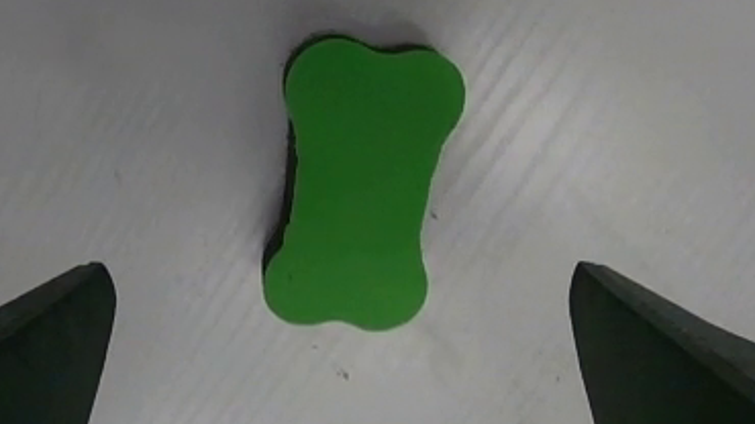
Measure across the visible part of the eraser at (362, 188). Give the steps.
Real span ≈ 7.3 cm
Edges: (347, 323), (378, 47)
Apparent span = √((378 − 347)² + (323 − 47)²) = 278 px
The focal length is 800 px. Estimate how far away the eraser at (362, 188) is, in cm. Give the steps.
Distance = focal length × real span ÷ apparent span = 800 × 7.3 ÷ 278 = 21.0 cm
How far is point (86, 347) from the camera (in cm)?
13.6
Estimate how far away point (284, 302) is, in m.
0.209
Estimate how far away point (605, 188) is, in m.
0.218
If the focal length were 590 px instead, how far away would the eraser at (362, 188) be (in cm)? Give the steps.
Distance = focal length × real span ÷ apparent span = 590 × 7.3 ÷ 278 = 15.5 cm
